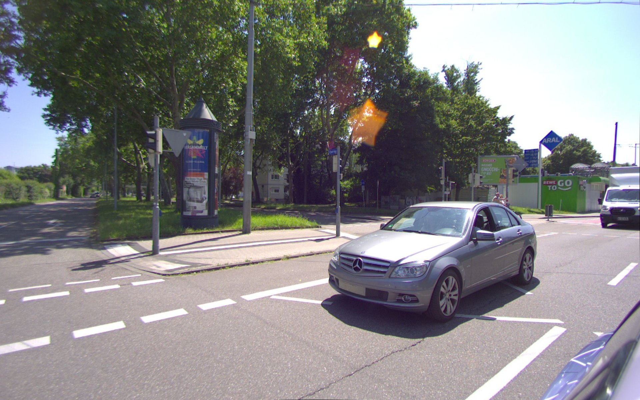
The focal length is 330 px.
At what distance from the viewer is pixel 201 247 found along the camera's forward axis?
9.87 metres

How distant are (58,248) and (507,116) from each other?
3602 centimetres

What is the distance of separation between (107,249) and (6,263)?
2.18 meters

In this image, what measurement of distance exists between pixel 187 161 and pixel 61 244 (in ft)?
16.5

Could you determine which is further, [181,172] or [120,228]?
[181,172]

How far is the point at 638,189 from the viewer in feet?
61.2

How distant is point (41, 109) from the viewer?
121 ft

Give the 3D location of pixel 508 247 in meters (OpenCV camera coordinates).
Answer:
(3.02, 0.78, 5.18)

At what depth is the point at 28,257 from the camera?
8170mm

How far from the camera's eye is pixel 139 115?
2036cm

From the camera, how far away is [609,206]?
697 inches

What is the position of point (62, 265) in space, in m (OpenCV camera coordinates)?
(-5.57, 1.47, 7.29)

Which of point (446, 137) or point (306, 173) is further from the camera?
point (306, 173)

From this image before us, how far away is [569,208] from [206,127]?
38439 millimetres

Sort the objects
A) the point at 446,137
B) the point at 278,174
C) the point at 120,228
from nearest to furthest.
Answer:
the point at 120,228
the point at 446,137
the point at 278,174

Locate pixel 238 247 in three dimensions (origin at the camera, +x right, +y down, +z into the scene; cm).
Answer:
(-234, 148, 998)

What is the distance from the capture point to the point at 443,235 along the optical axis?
4559mm

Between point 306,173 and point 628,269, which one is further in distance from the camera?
point 306,173

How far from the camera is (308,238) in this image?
1212cm

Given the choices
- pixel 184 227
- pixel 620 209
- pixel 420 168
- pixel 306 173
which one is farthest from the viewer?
pixel 306 173

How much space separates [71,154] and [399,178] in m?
76.9

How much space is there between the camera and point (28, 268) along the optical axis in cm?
696

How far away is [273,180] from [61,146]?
4852 cm
